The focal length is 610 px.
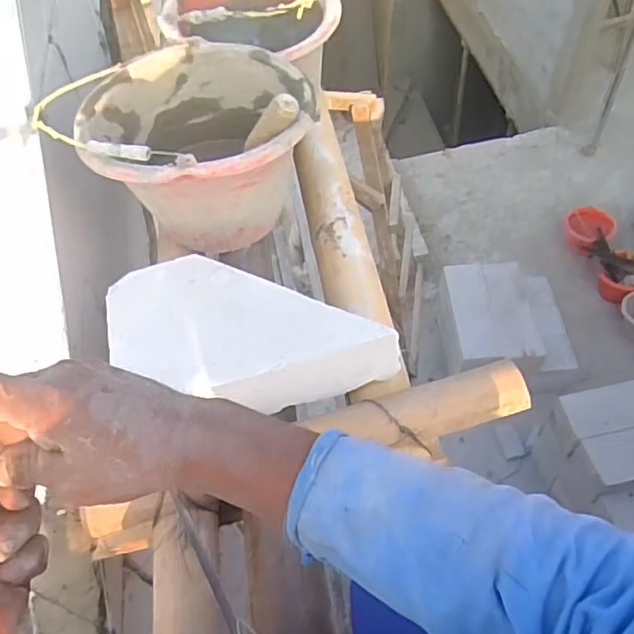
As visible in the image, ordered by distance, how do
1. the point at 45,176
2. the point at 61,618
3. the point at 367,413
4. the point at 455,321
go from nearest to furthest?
the point at 367,413, the point at 61,618, the point at 45,176, the point at 455,321

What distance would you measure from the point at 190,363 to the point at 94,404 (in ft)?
1.178

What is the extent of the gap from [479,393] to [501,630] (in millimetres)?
407

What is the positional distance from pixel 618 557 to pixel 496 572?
0.052m

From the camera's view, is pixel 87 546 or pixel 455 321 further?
pixel 455 321

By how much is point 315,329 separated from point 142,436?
37.2cm

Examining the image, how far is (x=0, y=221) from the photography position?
82.8 cm

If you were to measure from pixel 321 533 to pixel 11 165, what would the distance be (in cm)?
74.5

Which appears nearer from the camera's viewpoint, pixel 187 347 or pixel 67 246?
pixel 187 347

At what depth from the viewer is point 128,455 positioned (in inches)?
11.82

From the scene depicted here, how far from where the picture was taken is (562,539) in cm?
27.2

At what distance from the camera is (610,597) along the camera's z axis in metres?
0.249

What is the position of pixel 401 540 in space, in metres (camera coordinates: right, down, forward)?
(0.040, 0.106, 0.287)

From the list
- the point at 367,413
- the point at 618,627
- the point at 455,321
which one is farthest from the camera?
the point at 455,321

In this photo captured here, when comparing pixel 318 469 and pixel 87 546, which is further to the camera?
pixel 87 546

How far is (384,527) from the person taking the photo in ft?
0.956

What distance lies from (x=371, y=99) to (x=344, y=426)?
1733 millimetres

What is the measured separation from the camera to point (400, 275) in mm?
2616

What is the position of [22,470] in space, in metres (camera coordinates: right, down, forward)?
(-0.152, 0.079, 0.313)

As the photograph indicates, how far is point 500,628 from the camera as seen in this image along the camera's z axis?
0.284 meters

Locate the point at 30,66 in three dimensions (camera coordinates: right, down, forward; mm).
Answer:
(-404, -354, 856)

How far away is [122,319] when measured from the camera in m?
0.708

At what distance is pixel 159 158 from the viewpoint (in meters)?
0.713
